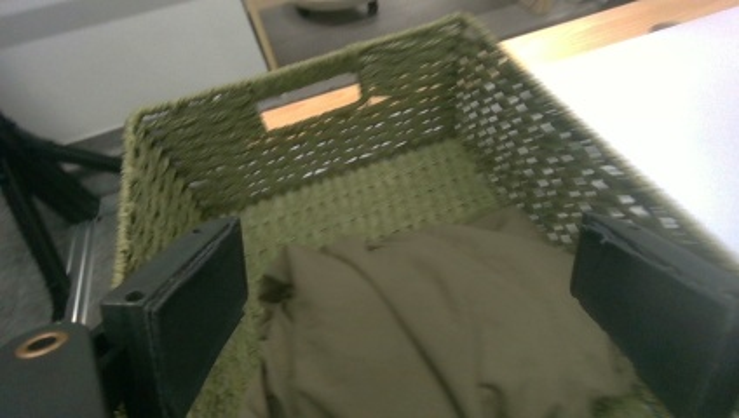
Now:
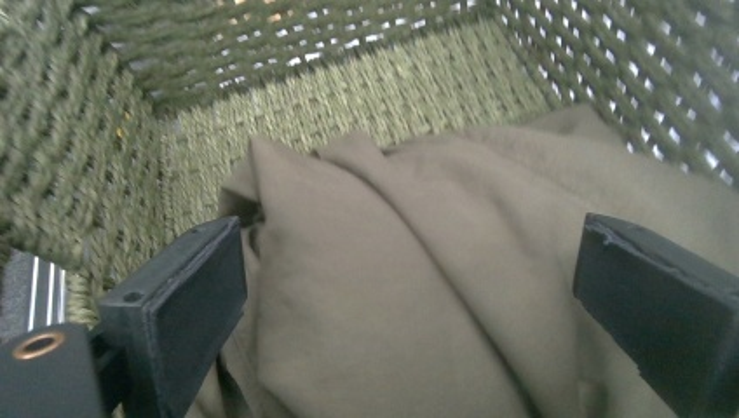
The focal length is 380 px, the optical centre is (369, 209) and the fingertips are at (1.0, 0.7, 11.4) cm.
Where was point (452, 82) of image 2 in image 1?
[425, 187]
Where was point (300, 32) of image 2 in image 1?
[312, 155]
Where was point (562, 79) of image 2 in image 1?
[506, 184]
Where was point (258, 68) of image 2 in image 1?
[280, 181]
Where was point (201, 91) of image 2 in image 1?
[237, 199]
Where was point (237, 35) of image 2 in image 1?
[267, 161]
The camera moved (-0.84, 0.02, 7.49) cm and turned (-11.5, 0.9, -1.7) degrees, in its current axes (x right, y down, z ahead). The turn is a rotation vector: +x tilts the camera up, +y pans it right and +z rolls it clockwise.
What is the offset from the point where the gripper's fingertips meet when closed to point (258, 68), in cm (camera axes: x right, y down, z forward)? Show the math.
Same point in image 1: (280, 181)
Lens distortion: small
Without the rotation = (280, 181) rotated by (11.5, -0.9, 1.7) degrees = (272, 99)
Parallax in y = 99 - 68 = 31 px
Pixels from centre = 99 - 209 = -110 px
Depth = (focal length * move down - pixels from centre * move ahead) / parallax = (380 * 0.02 - (-110) * 7.49) / 31 = (7.6 - (-823.9)) / 31 = 831.5 / 31 = 26.8 cm
Right of the camera = (x - centre x) * depth / focal length = (258 - 369) * 26.8 / 380 = -7.8 cm
Down from the camera = (y - centre y) * depth / focal length = (68 - 209) * 26.8 / 380 = -9.9 cm
From the fingertips = (right, down, depth) - fingertips = (-7.8, -9.9, 26.8) - (1.0, 0.7, 11.4) = (-8.8, -10.6, 15.4) cm
Is that point where the fingertips would close? no
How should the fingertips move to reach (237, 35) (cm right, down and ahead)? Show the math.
Same point in image 1: (267, 161)
Lens distortion: small
Without the rotation = (267, 161) rotated by (11.5, -0.9, 1.7) degrees = (258, 77)
Parallax in y = 77 - 35 = 42 px
Pixels from centre = 77 - 209 = -132 px
Depth = (focal length * move down - pixels from centre * move ahead) / parallax = (380 * 0.02 - (-132) * 7.49) / 42 = (7.6 - (-988.68)) / 42 = 996.28 / 42 = 23.7 cm
Right of the camera: about -8.3 cm
Down from the camera: about -11.0 cm
From the fingertips = (right, down, depth) - fingertips = (-8.3, -11.0, 23.7) - (1.0, 0.7, 11.4) = (-9.3, -11.7, 12.3) cm
Is that point where the fingertips would close? no
